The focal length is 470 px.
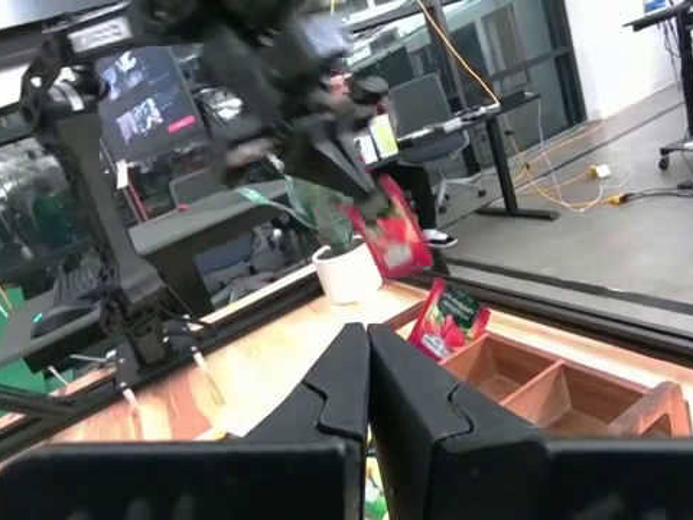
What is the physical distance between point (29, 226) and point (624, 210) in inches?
153.21

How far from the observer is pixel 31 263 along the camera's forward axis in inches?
128.78

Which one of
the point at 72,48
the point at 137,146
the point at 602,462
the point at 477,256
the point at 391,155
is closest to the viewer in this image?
the point at 602,462

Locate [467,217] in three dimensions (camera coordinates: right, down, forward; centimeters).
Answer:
(90.9, -32.2, 357.3)

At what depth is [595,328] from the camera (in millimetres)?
430

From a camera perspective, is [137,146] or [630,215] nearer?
[137,146]

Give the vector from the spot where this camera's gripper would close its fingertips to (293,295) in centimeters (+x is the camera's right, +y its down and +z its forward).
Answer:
(-9.5, 4.1, 67.7)

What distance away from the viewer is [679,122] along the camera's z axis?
3761 mm

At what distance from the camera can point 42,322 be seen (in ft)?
2.926

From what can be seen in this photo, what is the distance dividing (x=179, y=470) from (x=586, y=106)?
525.3cm

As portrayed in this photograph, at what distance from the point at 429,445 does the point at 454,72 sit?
4.305 meters

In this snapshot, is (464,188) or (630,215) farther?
(464,188)

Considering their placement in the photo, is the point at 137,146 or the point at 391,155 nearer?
the point at 137,146

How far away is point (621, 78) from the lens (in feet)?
14.512

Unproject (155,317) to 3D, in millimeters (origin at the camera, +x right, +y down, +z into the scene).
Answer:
(-280, 83, 674)

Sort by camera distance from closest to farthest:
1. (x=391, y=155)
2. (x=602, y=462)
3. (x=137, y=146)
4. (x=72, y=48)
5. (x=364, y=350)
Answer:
(x=602, y=462)
(x=364, y=350)
(x=72, y=48)
(x=137, y=146)
(x=391, y=155)

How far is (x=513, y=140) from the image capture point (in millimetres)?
4290

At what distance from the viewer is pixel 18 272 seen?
3249 mm

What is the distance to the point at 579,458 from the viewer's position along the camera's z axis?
1.39 inches

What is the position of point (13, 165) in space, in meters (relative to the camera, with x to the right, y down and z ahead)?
(-2.334, -0.664, 3.164)

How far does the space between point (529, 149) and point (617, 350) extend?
4.434m

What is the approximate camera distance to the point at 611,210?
9.089 ft

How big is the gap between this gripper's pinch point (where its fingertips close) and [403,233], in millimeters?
300

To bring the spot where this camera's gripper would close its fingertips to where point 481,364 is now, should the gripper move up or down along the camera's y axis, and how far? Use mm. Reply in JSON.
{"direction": "down", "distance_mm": 74}

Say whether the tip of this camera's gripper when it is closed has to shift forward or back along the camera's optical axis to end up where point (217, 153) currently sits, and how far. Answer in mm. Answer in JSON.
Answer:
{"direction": "forward", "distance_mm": 233}

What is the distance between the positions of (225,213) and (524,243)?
2154mm

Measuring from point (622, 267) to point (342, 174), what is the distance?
7.124ft
